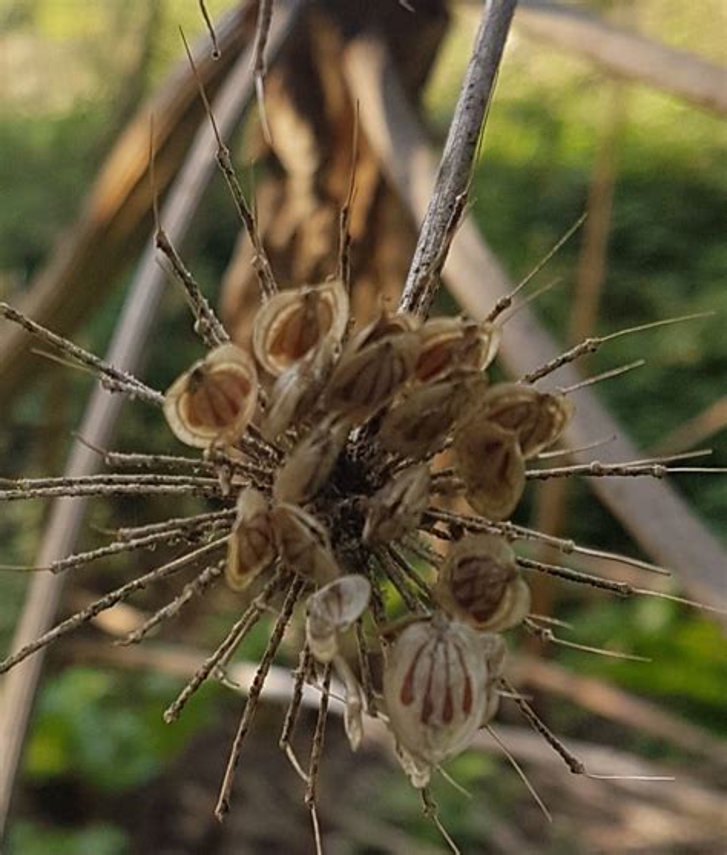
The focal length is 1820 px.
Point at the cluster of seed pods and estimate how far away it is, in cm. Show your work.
Location: (376, 493)
Endpoints: (298, 290), (468, 742)
Span in the image = sqrt((468 - 298)^2 + (742 - 290)^2) = 483 px
True span: about 2.7 cm
Distance = focal length * true span / span in the image = 1820 * 2.7 / 483 = 10.2 cm
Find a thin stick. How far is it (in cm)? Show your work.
Location: (255, 693)
Endpoints: (215, 815), (298, 576)
Span in the image = sqrt((298 - 215)^2 + (815 - 576)^2) = 253 px
True span: about 1.5 cm
Distance = focal length * true span / span in the image = 1820 * 1.5 / 253 = 10.8 cm
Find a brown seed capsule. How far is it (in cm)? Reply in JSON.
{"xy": [436, 691], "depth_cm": 9.9}
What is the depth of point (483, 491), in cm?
10.3
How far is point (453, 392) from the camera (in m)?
0.102
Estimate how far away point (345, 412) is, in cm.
10.3
